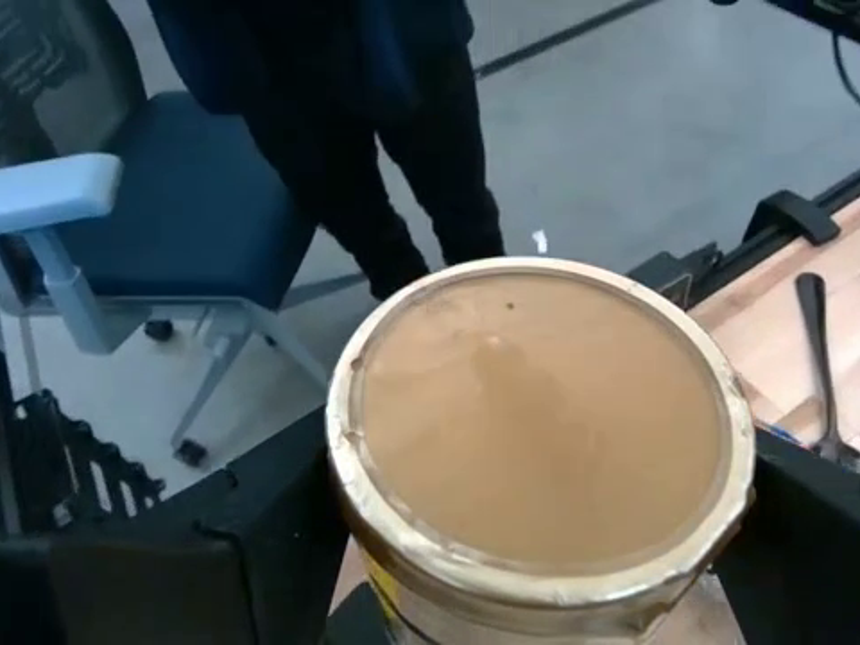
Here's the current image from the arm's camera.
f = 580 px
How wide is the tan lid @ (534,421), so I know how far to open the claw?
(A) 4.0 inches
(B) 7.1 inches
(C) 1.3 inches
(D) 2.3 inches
D
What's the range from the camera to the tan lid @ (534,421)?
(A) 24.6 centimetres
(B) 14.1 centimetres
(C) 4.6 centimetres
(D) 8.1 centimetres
D
